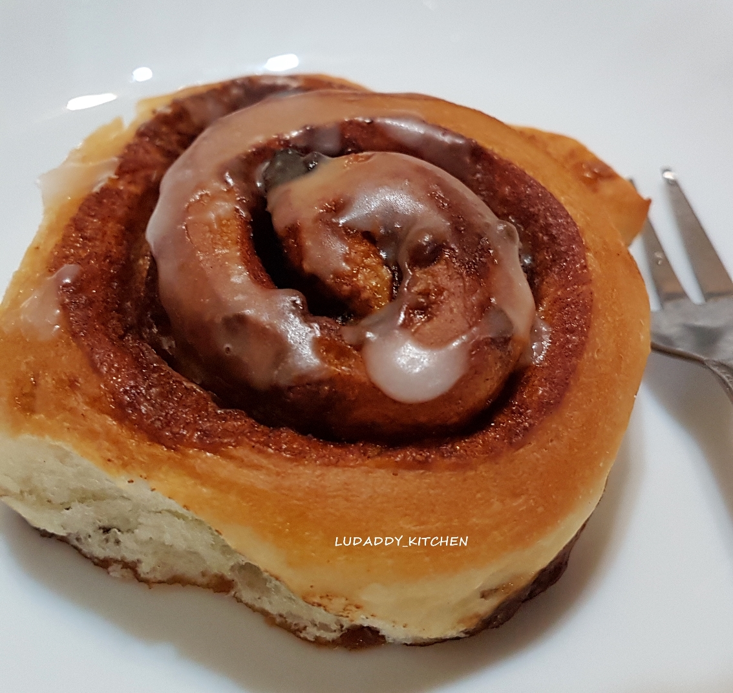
From the look of it, the fork tine at pixel 660,265 is 18.4 cm from the camera.
The swirl of dough at pixel 349,264 appears at a camera distance of 14.1 cm.
Weighing the spot at pixel 437,69 against the spot at pixel 217,437 for camera distance, the nearer is the spot at pixel 217,437.
The spot at pixel 437,69 and the swirl of dough at pixel 349,264 are 9.1 cm apart.
The distance between the lens and the spot at pixel 573,229 is 15.2 cm.
The distance from the fork tine at pixel 660,265 to the spot at pixel 573,229 is 3.8 cm.
The camera's distance to the spot at pixel 125,153 comes out to 15.8 cm.
The spot at pixel 125,153 lies at a distance from the spot at pixel 217,437 of about 5.0 cm.
